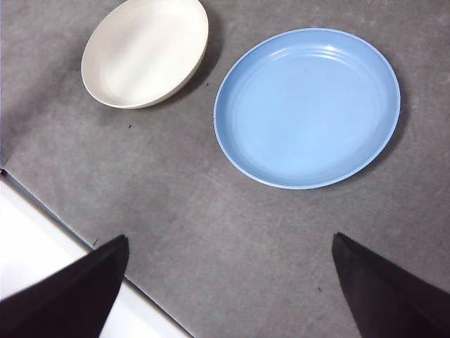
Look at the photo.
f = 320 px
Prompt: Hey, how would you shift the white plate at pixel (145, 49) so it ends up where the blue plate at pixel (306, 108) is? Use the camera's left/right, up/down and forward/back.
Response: Right by 0.215 metres; down by 0.107 metres; back by 0.105 metres

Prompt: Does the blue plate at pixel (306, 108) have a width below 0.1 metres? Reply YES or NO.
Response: NO

